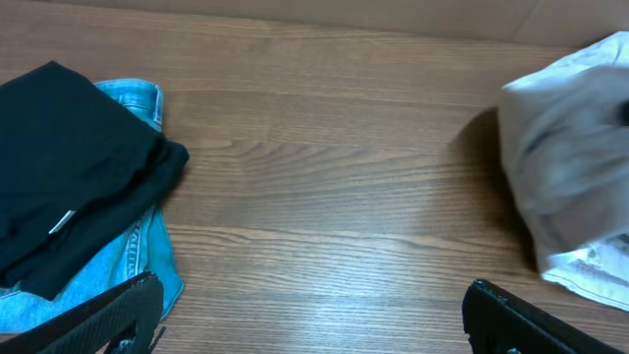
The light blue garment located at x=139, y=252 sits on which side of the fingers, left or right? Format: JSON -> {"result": "left"}
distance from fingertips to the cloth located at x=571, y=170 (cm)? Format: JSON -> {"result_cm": 33.6}
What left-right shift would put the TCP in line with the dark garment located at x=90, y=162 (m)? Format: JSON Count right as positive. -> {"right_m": -0.229}
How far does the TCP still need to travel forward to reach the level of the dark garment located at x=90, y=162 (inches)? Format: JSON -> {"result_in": 8.8}
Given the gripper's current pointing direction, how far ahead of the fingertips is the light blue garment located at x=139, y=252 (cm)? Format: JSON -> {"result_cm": 18.4}
